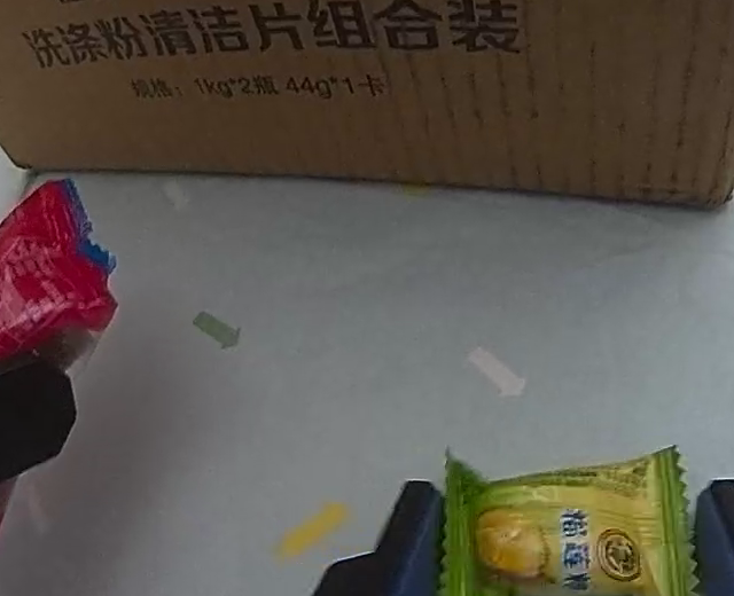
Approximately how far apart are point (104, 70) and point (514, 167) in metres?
0.11

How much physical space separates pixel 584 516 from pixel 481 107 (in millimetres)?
85

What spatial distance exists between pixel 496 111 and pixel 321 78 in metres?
0.04

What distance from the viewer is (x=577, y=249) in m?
0.15

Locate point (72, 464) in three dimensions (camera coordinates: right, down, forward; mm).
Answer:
(-73, 38, 158)

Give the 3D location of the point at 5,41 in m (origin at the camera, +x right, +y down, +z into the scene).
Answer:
(-0.106, -0.069, 0.171)

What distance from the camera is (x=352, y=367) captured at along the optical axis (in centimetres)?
15.2

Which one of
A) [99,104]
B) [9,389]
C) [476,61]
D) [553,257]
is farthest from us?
[99,104]

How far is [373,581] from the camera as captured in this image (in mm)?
90

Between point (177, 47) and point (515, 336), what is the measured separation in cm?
10.2

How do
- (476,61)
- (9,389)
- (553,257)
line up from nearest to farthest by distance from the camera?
1. (9,389)
2. (476,61)
3. (553,257)

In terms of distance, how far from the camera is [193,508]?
14.4 centimetres

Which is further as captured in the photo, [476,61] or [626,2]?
[476,61]

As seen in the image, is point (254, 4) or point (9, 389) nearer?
point (9, 389)

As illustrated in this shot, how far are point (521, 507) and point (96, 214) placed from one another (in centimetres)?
15.6

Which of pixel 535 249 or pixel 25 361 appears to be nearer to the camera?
pixel 25 361

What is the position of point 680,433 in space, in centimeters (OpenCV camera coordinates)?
(5.9, 2.6, 12.4)

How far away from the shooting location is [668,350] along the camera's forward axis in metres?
0.14

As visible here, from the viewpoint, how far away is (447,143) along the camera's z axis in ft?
0.52

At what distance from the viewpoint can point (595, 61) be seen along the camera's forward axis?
12.3cm

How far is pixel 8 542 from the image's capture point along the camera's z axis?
0.15 meters

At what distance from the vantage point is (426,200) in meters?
0.17

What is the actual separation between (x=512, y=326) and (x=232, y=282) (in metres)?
0.07
